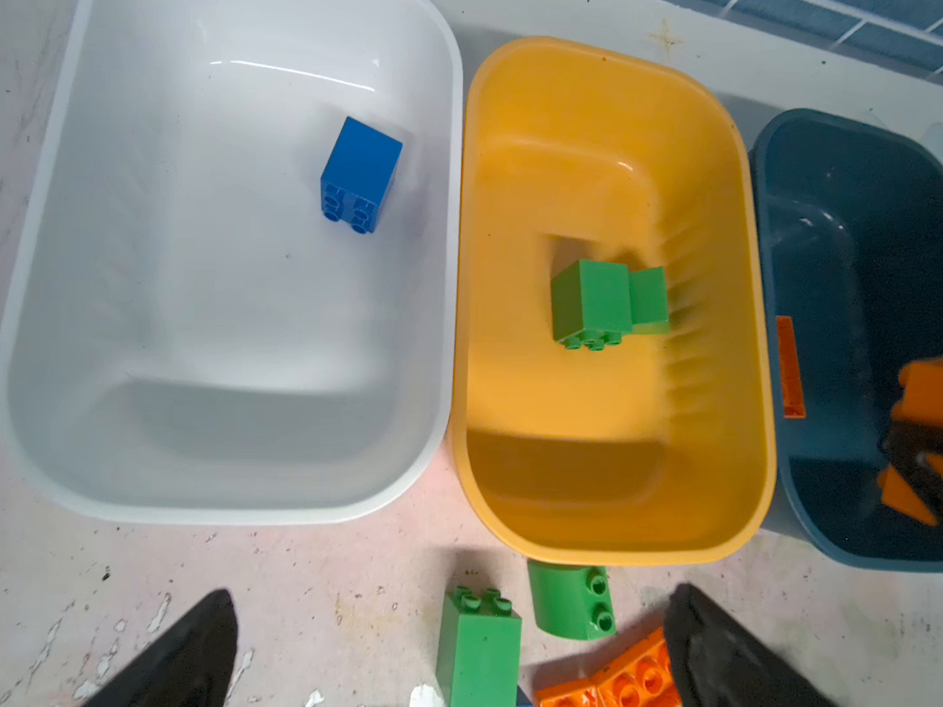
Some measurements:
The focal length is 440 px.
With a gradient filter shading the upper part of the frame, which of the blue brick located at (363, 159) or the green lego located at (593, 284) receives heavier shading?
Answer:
The blue brick.
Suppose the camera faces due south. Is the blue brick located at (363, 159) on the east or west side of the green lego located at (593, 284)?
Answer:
East.
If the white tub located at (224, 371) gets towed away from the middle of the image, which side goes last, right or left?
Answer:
Right.
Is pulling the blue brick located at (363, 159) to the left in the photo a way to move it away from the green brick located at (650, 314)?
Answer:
Yes.
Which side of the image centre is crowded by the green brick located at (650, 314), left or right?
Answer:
Right.
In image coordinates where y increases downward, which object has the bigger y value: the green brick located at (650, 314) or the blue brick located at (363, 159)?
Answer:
The green brick.
